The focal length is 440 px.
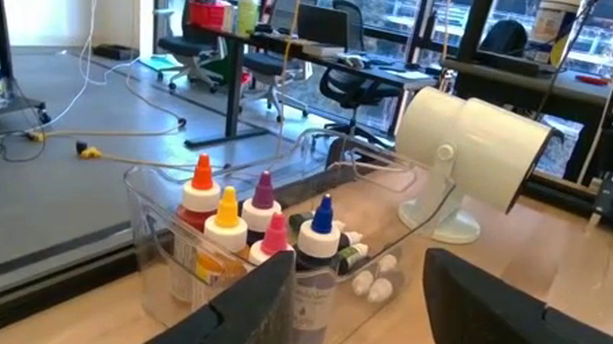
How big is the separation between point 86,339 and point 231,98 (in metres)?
2.918

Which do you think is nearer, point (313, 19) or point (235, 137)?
point (313, 19)

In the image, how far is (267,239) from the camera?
0.848 feet

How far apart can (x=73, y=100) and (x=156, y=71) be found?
1.359 metres

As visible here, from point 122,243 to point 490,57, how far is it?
0.994m

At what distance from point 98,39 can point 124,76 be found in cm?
83.8

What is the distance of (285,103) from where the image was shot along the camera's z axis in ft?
13.220

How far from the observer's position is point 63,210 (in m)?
2.001

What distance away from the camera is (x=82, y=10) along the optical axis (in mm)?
4408

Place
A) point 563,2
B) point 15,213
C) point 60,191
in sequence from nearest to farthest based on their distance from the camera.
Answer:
point 563,2, point 15,213, point 60,191

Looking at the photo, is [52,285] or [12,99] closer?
[52,285]

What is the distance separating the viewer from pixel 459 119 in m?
0.487

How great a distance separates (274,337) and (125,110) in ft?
11.872

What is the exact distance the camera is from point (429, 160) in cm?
50.4

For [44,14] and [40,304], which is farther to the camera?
[44,14]

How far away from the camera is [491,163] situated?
0.462 metres

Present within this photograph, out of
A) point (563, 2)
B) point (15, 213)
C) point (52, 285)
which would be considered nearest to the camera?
point (52, 285)

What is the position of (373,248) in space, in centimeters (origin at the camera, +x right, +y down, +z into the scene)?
(7.4, 8.5, 48.1)

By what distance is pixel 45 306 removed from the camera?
0.328 m

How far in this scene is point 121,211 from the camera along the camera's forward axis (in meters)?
2.072

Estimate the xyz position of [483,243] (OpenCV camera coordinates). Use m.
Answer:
(0.219, 0.088, 0.535)

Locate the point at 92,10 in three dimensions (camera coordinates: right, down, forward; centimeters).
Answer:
(-214.4, -162.4, 448.8)

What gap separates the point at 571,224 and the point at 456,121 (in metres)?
0.299
